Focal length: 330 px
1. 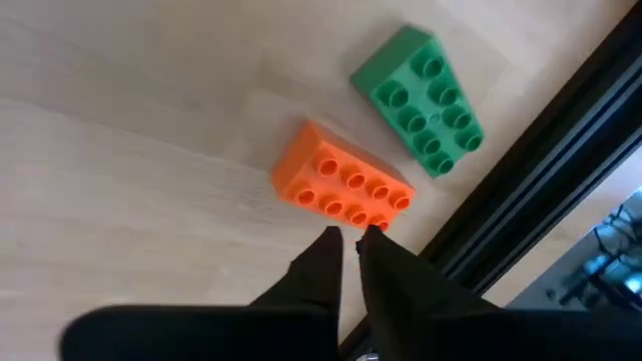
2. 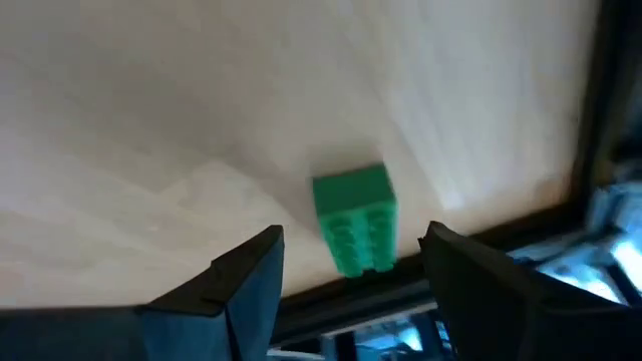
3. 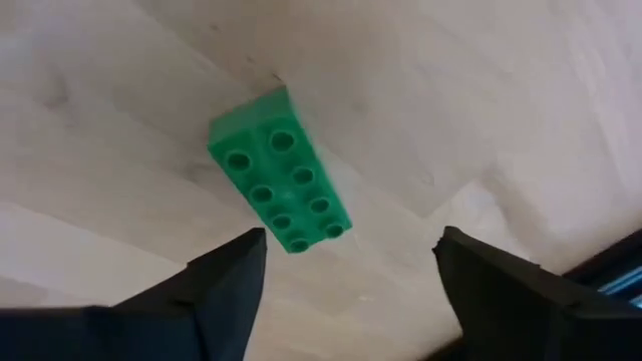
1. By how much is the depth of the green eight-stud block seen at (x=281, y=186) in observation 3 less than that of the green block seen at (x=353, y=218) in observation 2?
0.023 metres
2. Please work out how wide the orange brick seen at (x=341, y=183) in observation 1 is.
~0.032 metres
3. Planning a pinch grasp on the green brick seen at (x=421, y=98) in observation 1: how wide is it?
~0.031 metres
